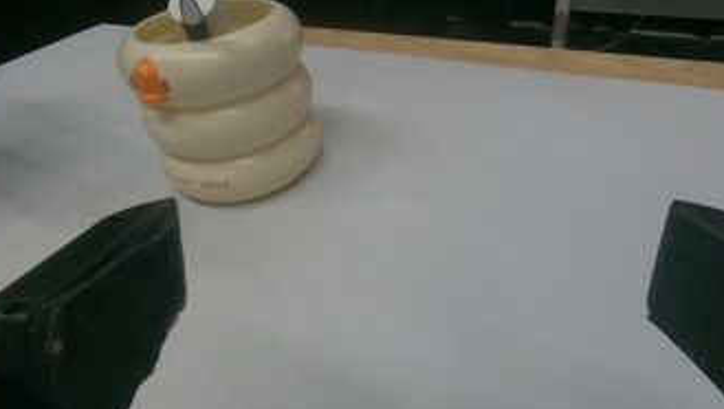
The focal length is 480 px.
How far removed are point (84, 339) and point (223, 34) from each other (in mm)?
214

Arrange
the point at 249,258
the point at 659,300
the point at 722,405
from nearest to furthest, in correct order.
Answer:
the point at 659,300 → the point at 722,405 → the point at 249,258

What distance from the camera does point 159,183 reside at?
320mm

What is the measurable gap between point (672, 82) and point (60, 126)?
51.8 centimetres

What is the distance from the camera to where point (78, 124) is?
16.02 inches

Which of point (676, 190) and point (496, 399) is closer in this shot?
point (496, 399)

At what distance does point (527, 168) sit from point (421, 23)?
180.5cm

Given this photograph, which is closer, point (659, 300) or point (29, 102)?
point (659, 300)

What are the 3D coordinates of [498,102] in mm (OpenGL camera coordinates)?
(102, 77, -355)

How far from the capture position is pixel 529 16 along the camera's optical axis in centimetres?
176.5

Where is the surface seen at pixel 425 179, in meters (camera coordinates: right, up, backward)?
(0.039, 0.015, -0.291)

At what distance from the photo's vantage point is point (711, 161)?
27.4cm

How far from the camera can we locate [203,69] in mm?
235

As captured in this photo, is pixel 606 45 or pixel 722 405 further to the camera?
pixel 606 45

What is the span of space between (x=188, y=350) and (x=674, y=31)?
214.5 centimetres

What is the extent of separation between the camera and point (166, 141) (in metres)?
0.263

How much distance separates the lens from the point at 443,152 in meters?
0.311

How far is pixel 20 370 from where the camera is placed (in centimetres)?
5.5

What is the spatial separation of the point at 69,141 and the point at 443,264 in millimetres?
321

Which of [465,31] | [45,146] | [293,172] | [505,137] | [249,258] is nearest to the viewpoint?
[249,258]

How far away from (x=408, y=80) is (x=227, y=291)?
0.243 m

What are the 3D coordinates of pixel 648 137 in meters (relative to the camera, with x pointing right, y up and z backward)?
(0.182, 0.043, -0.300)

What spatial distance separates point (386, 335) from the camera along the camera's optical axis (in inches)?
8.20
